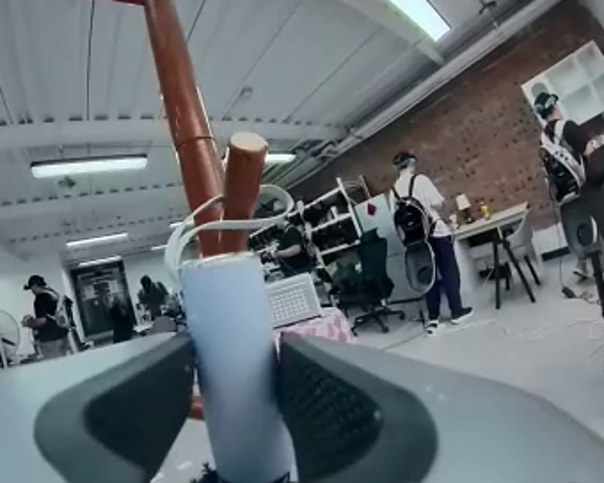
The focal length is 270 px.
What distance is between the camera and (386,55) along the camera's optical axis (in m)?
2.770

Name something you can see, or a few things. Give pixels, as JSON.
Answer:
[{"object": "umbrella", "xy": [235, 359]}]

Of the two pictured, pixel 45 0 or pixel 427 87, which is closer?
pixel 45 0

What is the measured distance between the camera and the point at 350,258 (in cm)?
431.1

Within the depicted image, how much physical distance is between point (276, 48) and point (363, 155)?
102.09 inches

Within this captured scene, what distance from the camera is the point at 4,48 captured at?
0.782 metres

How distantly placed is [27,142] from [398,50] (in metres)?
4.143

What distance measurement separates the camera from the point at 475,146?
3212mm

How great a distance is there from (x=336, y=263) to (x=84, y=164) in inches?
140.28

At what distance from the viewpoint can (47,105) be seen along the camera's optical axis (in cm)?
143.7

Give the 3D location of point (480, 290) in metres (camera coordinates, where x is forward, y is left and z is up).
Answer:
(3.201, -2.204, -0.637)

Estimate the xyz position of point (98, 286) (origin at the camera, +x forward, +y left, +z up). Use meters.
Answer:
(4.530, 4.076, -1.083)

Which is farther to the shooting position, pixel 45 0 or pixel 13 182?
pixel 13 182

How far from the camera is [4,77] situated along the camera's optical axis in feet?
3.128

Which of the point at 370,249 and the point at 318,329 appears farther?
the point at 370,249

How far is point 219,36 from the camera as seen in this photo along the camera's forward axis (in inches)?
66.01

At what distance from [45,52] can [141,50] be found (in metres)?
0.727

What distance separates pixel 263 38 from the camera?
1888 mm
